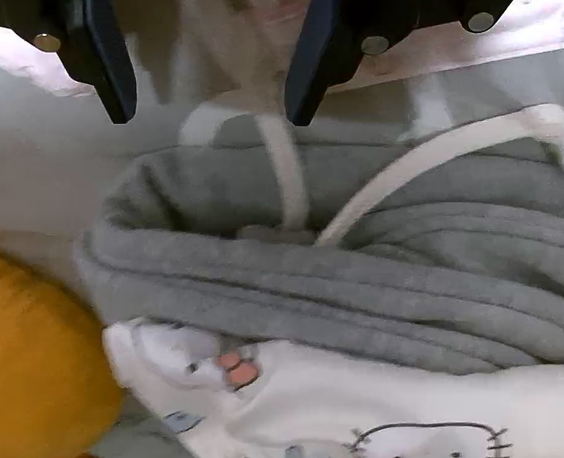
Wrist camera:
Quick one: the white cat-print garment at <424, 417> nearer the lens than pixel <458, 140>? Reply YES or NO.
YES
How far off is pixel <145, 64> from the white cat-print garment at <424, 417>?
0.160 m
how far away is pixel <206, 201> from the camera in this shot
0.166 m
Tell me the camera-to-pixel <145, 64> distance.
0.133 m
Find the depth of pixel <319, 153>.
0.146 m
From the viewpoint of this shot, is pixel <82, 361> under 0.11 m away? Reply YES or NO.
NO
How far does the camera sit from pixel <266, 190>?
0.158 m
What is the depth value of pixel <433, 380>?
0.100 m
